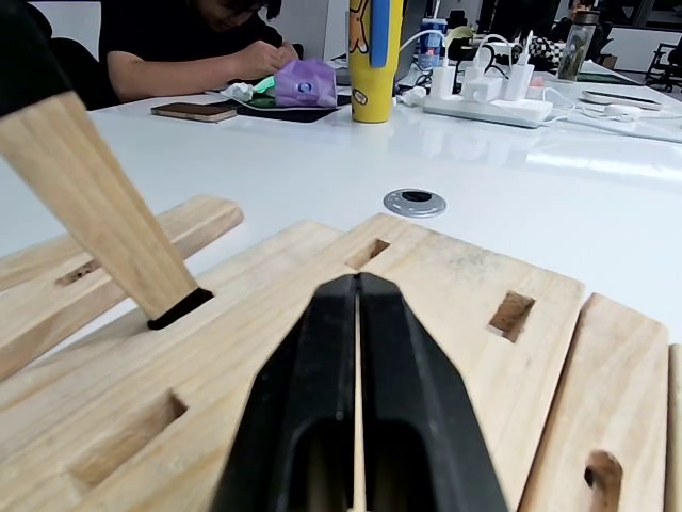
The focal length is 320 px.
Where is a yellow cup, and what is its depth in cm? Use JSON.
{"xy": [375, 21], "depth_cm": 44.9}
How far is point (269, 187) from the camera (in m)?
0.336
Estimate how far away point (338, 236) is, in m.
0.211
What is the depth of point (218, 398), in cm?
11.7
